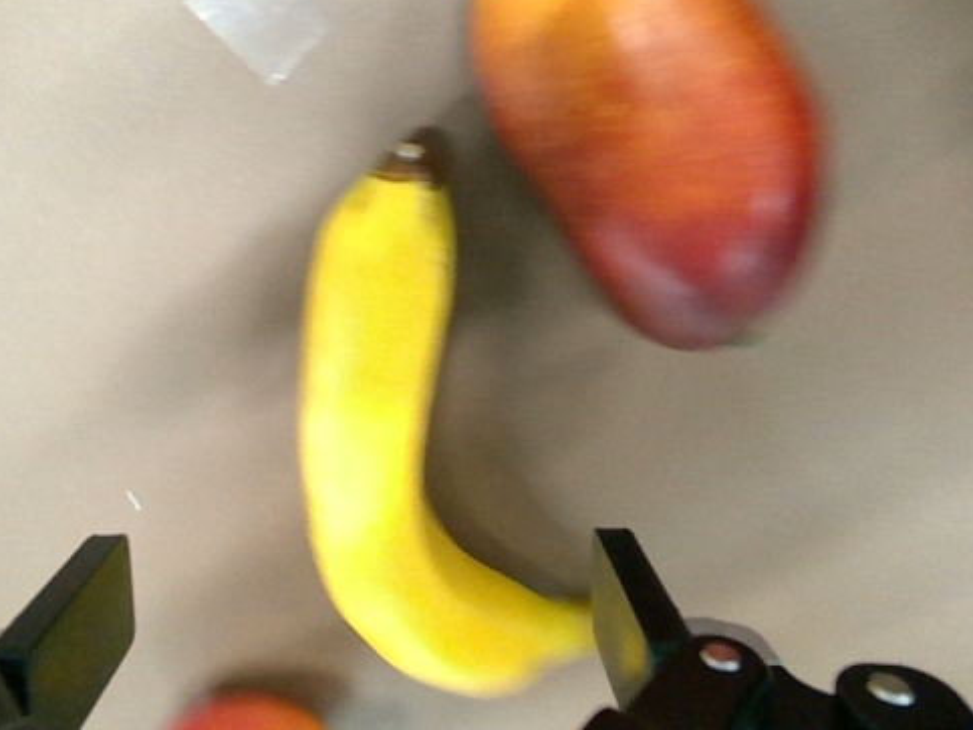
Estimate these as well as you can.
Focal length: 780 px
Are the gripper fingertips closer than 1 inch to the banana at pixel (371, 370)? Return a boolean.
False
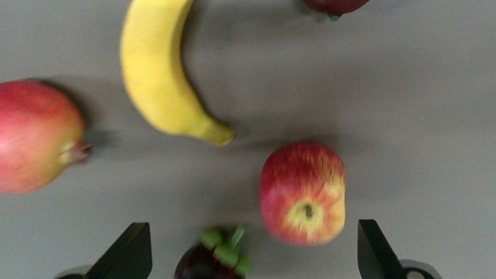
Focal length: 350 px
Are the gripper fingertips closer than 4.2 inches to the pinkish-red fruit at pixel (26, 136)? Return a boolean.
False
